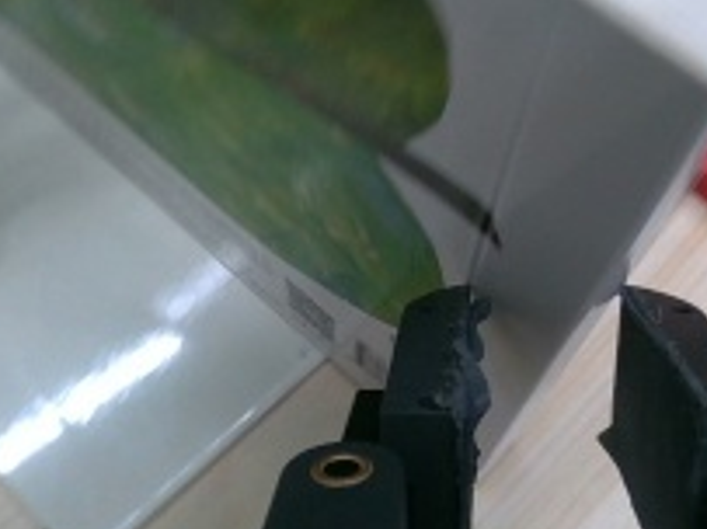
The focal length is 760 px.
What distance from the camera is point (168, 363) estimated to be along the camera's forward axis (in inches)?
7.08

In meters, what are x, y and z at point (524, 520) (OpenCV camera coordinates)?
(0.038, 0.057, 0.163)

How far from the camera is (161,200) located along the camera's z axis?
19.5 cm

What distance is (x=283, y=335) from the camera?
0.18 meters

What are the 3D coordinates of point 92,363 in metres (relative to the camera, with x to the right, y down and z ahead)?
(-0.057, 0.022, 0.180)

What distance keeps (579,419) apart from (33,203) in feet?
0.47

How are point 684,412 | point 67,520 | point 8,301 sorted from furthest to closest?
point 8,301 > point 67,520 > point 684,412

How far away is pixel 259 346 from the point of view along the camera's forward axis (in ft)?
0.60

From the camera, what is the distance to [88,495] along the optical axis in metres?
0.17

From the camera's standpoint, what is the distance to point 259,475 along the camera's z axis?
6.66 inches

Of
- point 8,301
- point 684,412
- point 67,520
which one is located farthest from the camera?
point 8,301

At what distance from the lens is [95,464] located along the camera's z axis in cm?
17.0

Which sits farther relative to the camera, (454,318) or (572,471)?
(572,471)

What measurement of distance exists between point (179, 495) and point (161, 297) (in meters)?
0.05

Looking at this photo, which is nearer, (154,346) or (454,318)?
(454,318)

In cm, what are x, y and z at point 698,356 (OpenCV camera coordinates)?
(3.8, 1.0, 7.7)

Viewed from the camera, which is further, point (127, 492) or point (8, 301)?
point (8, 301)

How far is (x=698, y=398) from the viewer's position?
2.75 inches

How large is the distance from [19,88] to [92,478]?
4.21 inches

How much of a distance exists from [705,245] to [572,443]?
0.07 m

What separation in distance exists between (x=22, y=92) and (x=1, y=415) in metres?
0.09

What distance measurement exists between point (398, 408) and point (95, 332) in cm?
12.7

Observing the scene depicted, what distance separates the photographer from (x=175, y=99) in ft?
0.50
